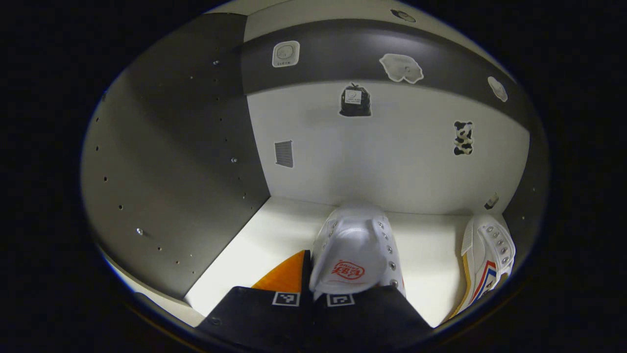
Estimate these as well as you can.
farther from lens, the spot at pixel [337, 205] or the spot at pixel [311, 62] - the spot at pixel [337, 205]
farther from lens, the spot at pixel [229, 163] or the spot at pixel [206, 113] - the spot at pixel [229, 163]
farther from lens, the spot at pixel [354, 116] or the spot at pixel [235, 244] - the spot at pixel [235, 244]
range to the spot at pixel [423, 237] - 6.8 inches
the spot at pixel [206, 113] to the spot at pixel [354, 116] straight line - 6.4 inches
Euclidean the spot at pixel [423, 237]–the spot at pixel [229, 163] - 11.7 inches
